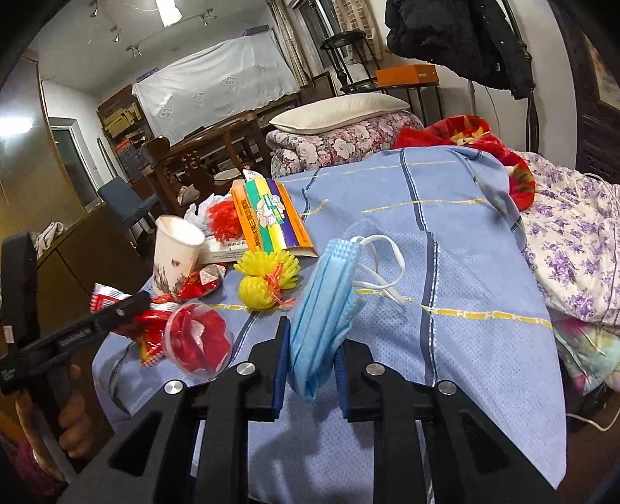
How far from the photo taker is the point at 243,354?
16.6 cm

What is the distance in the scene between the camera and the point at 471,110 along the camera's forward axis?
33.04 inches

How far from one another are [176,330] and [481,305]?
0.681ft

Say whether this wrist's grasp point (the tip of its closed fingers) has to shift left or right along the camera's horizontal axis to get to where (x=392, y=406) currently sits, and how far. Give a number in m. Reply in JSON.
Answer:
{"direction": "right", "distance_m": 0.022}

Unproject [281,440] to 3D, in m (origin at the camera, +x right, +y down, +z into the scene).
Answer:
(-0.018, 0.102, 0.110)

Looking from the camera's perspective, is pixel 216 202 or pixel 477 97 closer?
pixel 216 202

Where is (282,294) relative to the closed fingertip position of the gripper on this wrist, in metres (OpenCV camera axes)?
(-0.026, -0.012, 0.069)

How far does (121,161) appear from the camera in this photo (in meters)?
2.19

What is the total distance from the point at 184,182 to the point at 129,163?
207.9 cm

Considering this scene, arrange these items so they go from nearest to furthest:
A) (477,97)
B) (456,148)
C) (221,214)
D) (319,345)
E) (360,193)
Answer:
(319,345)
(221,214)
(360,193)
(456,148)
(477,97)

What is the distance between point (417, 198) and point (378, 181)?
8.6 centimetres

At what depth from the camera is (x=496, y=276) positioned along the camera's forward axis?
0.456ft

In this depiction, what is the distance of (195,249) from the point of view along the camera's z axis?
0.22 meters

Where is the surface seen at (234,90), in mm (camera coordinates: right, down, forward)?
(-982, -2206, 2335)

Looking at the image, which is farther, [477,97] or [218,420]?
[477,97]

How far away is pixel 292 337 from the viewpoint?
0.10m

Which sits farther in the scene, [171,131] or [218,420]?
[171,131]

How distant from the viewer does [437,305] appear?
0.14 m

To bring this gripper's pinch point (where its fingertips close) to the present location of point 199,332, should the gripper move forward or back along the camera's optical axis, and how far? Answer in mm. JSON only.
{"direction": "forward", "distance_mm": 25}

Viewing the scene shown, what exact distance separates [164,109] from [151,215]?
1.55m

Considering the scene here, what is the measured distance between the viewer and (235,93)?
2.35 meters

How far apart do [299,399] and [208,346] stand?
76 millimetres

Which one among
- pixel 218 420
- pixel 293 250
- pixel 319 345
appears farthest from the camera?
pixel 293 250

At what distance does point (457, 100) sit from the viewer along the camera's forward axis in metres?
1.01

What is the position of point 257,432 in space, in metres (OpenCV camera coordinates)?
(-0.033, 0.102, 0.117)

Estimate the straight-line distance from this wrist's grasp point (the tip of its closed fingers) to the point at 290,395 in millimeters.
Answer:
46

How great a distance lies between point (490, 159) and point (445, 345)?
15.99 inches
